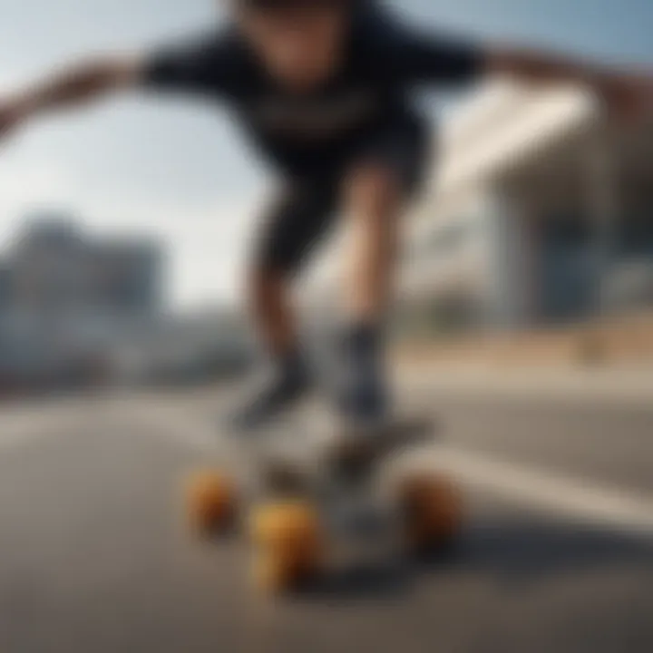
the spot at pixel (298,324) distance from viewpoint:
3.3 meters
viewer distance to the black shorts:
3.2 meters
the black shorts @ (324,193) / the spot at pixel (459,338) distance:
0.6 meters
